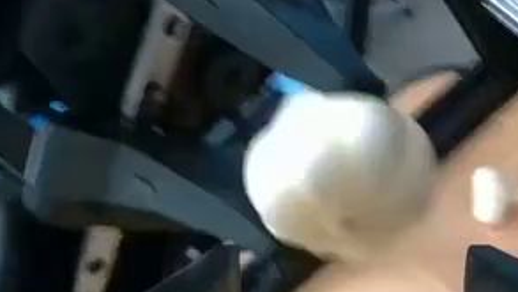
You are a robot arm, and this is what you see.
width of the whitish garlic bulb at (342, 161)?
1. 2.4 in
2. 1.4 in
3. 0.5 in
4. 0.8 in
2. 1.4 in
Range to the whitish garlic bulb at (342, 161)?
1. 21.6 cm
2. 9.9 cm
2. 9.9 cm
